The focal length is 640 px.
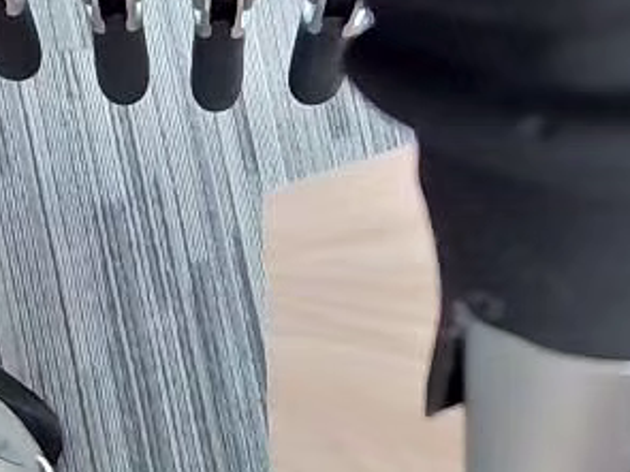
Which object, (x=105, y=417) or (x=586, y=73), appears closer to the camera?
(x=586, y=73)

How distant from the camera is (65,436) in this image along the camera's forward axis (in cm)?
53.7

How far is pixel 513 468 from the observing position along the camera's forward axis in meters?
0.053

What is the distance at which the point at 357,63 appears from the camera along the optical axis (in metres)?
0.058

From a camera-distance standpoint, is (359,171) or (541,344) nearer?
(541,344)

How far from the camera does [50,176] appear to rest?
1.794 feet

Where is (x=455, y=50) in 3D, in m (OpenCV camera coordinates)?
(0.010, -0.014, 0.050)

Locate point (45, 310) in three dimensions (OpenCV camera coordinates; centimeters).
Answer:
(-23.4, 6.6, 53.6)

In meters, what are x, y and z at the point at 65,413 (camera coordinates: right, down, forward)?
(-0.216, 0.155, 0.539)

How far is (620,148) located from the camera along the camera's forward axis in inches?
1.80

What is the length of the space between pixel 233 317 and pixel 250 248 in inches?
2.82

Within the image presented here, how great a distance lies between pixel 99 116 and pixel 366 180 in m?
0.266

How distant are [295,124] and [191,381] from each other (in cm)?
29.2

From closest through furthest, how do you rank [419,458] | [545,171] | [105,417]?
[545,171] < [419,458] < [105,417]

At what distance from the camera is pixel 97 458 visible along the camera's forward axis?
0.552 metres

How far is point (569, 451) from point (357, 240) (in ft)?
1.436

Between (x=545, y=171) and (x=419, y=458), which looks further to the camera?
(x=419, y=458)

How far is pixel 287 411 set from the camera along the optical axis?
0.564 m

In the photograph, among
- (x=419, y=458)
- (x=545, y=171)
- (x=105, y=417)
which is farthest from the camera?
(x=105, y=417)

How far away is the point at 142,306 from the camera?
587mm

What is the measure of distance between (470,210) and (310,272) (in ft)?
1.611

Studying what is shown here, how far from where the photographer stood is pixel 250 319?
2.134 ft

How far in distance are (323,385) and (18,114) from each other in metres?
0.348
